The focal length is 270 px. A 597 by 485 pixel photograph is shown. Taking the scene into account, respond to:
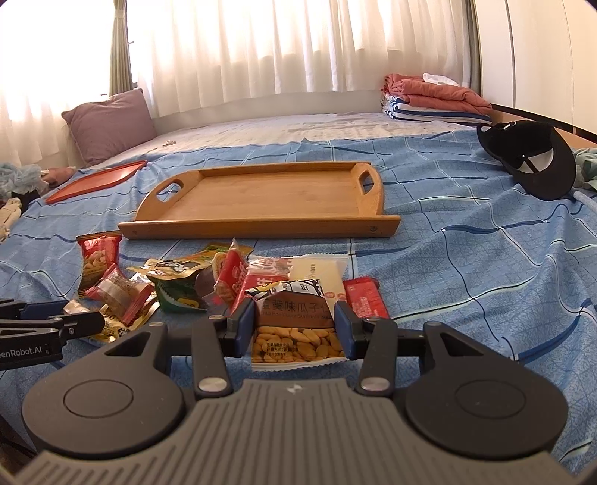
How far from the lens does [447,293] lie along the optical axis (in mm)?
211

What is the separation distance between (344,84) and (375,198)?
1.393 m

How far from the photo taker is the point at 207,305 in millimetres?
223

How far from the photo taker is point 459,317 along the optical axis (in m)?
0.182

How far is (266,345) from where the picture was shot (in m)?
0.120

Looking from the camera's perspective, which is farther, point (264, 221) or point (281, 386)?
point (264, 221)

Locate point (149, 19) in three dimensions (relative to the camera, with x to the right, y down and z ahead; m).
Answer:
(-0.993, -1.496, 1.257)

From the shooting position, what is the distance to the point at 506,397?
0.135 feet

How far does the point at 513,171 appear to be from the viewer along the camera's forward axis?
1.420ft

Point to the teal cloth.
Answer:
[586, 164]

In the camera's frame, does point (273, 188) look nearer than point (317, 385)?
No

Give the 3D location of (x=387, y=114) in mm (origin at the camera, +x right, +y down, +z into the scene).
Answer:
(511, -686, 1376)

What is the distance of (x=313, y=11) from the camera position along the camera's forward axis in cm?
121.1

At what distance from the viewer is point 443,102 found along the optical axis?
3.562 feet

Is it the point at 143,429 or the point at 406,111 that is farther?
the point at 406,111

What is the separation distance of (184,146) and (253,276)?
990 millimetres

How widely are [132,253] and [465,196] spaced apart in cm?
47.9

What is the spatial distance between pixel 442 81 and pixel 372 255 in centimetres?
147.2

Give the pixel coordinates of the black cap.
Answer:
(530, 160)
